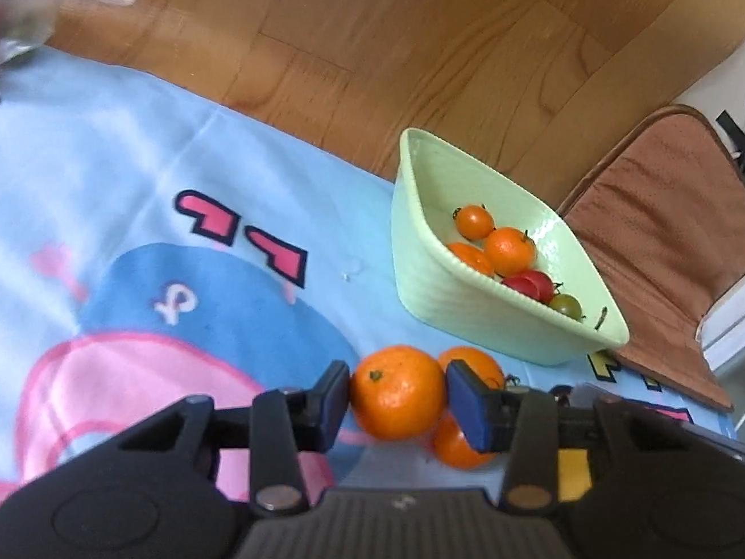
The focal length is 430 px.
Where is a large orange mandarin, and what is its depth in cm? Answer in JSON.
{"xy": [397, 390], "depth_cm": 13.9}
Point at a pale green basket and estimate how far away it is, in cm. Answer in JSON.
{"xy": [438, 177], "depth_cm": 32.7}
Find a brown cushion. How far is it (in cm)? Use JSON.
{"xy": [669, 221], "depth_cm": 41.0}
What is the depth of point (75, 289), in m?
0.128
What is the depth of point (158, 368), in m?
0.132
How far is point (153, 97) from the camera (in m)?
0.234
